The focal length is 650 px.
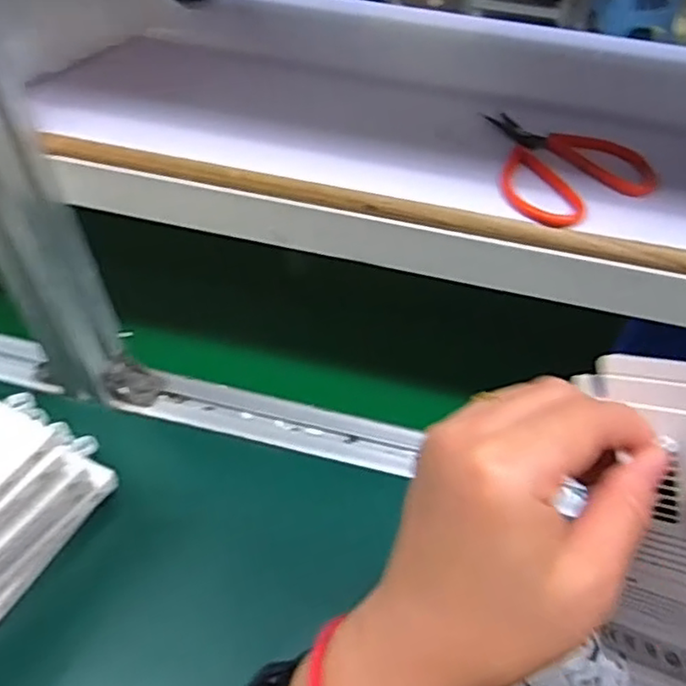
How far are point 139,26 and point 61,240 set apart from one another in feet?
0.585

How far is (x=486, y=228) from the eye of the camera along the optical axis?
373mm

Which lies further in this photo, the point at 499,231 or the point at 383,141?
the point at 383,141

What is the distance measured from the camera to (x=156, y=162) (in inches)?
16.17

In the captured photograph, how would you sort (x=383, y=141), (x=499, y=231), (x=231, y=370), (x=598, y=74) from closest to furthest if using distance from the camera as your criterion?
(x=499, y=231) < (x=383, y=141) < (x=598, y=74) < (x=231, y=370)

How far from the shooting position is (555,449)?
0.210 meters

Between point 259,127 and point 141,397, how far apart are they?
24.4 cm

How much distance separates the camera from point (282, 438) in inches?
21.69

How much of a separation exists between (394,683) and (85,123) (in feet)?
1.238

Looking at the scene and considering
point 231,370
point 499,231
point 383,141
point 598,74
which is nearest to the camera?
point 499,231

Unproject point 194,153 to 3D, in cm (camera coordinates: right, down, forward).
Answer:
(-9.7, -13.1, 44.5)

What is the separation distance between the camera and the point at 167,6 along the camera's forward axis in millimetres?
510

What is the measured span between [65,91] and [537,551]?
426mm

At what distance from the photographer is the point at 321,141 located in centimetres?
45.4

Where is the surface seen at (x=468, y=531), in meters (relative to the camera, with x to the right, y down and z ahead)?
(0.041, 0.056, 0.211)

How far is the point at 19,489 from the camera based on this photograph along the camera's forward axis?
1.393 feet

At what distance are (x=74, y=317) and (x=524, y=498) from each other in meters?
0.405

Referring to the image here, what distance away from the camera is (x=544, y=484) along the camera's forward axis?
0.208 meters

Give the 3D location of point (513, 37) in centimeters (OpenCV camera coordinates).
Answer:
(15.9, -28.4, 55.0)

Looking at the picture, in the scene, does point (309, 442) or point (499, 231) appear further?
point (309, 442)

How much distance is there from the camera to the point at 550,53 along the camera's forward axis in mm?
548

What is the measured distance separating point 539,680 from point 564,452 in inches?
10.51

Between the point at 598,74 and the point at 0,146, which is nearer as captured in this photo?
the point at 0,146
